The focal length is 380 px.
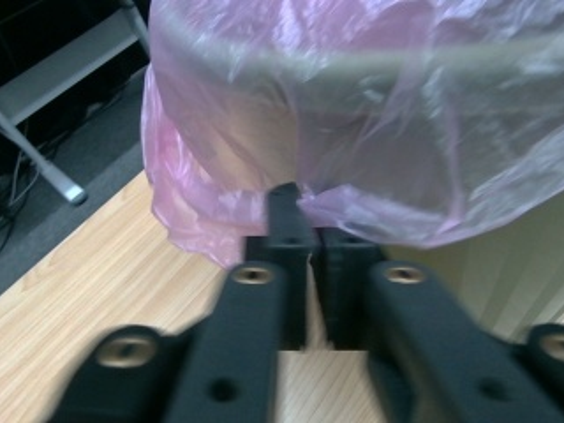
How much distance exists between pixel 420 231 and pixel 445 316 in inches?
1.27

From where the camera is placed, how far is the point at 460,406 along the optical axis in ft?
0.153

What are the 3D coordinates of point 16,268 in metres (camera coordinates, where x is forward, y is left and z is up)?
(1.349, 0.955, -0.206)

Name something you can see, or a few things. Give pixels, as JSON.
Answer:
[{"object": "bag", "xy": [316, 198]}]

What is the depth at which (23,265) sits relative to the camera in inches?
53.06

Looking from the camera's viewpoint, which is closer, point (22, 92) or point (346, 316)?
point (346, 316)

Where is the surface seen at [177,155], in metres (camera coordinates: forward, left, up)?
(0.148, 0.041, 0.022)

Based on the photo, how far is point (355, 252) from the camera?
0.086m

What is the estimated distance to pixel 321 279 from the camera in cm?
9.0

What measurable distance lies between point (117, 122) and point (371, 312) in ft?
6.563

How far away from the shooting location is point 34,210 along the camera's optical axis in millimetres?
1545

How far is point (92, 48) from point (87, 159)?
1.702ft

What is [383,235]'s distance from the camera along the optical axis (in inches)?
3.66

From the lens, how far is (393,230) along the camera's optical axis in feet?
0.305

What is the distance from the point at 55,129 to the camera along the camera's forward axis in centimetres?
185.2

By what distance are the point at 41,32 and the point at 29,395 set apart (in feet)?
6.079

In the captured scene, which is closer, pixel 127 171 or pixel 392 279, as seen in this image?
pixel 392 279

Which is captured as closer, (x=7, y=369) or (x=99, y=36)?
(x=7, y=369)
